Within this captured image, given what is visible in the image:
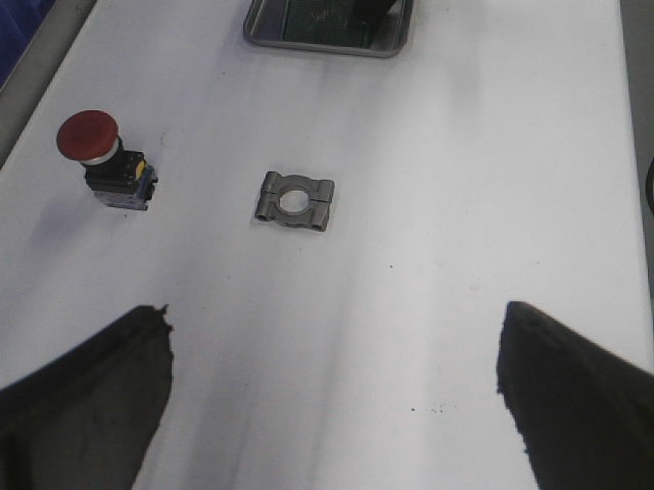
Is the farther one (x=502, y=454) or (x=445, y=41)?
(x=445, y=41)

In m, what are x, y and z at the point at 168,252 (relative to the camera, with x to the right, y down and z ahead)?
(-0.116, 0.022, 0.364)

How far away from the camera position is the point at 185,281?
353mm

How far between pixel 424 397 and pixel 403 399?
1.3 cm

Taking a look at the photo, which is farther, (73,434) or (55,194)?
(55,194)

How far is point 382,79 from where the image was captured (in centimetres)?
42.7

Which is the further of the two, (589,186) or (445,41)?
(445,41)

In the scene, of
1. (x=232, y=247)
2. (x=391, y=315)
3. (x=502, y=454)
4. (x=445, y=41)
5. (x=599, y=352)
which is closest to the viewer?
(x=599, y=352)

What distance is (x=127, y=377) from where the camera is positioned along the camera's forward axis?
8.7cm

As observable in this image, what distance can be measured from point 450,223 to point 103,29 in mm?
369

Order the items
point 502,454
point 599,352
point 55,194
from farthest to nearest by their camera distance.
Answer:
point 55,194
point 502,454
point 599,352

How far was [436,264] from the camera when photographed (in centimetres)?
34.6

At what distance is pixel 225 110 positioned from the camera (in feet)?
1.38

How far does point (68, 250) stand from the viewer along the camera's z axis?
14.56 inches

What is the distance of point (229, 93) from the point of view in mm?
430

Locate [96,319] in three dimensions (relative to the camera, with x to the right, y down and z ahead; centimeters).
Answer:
(-15.8, 6.6, 34.5)

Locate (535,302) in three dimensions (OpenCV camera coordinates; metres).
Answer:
(0.136, 0.053, 0.330)

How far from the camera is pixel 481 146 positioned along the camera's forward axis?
1.273 ft

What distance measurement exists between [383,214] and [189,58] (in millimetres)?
233

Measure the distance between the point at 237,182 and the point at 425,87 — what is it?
175 mm

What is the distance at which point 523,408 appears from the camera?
0.10m

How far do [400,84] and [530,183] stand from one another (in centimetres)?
13.5

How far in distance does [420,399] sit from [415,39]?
0.996 ft
